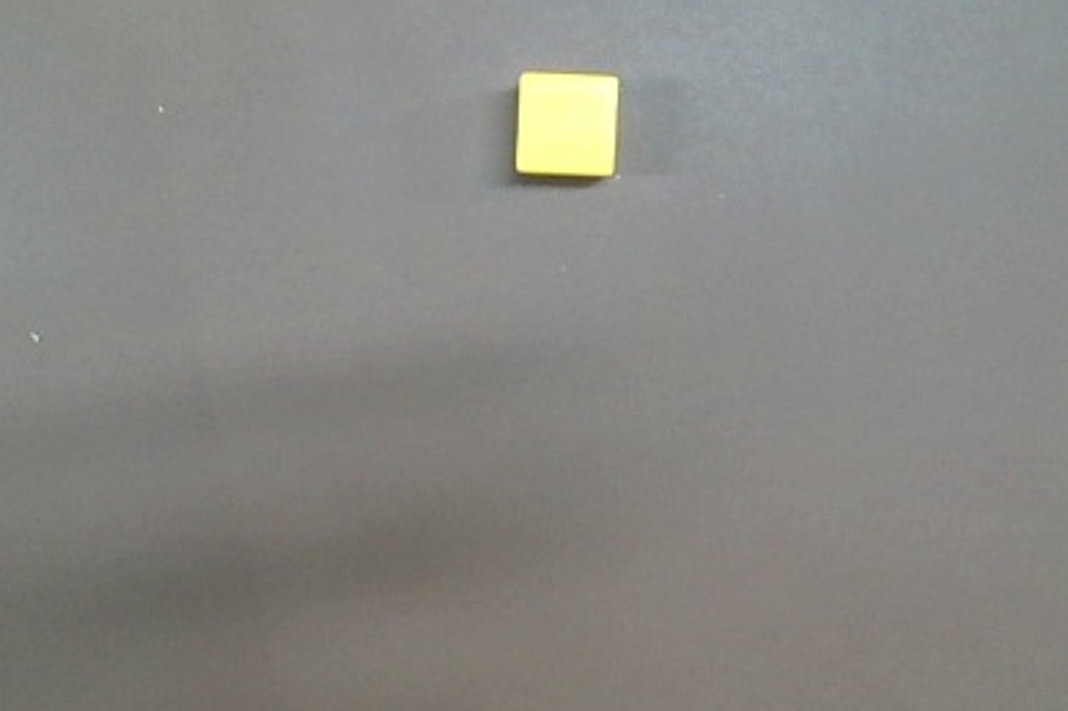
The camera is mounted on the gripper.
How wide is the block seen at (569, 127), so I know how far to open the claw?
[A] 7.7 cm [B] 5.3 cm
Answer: [B] 5.3 cm
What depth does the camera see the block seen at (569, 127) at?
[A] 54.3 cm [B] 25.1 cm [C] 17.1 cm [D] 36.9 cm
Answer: [A] 54.3 cm
